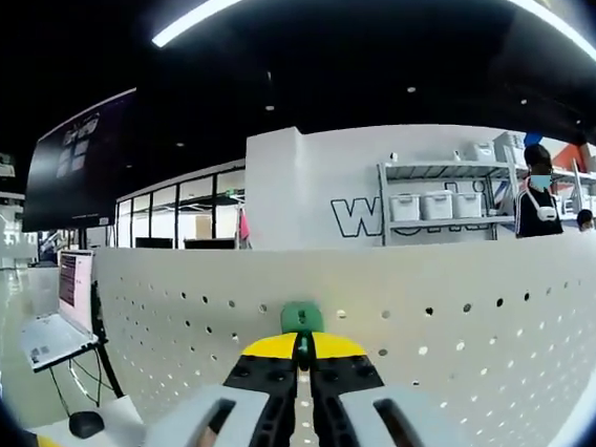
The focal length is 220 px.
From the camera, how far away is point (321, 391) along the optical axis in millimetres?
59

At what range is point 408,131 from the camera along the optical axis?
2.355 meters

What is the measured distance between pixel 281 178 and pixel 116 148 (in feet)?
9.571

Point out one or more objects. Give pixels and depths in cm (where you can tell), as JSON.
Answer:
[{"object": "person", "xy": [537, 197]}, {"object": "dark computer mouse", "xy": [87, 424]}, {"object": "open laptop", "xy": [62, 313]}, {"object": "small green plastic hook", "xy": [300, 316], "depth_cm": 12.1}, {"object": "white perforated mounting board", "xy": [456, 327], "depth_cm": 9.5}]

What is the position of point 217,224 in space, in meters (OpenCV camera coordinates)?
(-1.431, 0.005, 3.782)

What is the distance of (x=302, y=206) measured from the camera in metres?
2.672

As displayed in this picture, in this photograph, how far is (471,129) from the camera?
6.670 ft

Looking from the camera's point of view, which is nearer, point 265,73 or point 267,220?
point 265,73

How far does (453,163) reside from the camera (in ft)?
5.759

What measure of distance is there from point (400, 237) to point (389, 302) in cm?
247.2

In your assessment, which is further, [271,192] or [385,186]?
[271,192]

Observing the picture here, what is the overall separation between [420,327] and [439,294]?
0.073ft

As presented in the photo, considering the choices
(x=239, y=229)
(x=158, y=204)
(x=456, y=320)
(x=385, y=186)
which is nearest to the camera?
(x=456, y=320)

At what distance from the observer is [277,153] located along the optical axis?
2.749 metres

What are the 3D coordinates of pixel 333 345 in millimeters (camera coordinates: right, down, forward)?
(17, 58, 93)

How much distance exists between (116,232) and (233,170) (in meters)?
4.231

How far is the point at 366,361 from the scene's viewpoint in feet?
0.250

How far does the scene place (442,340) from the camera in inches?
3.85
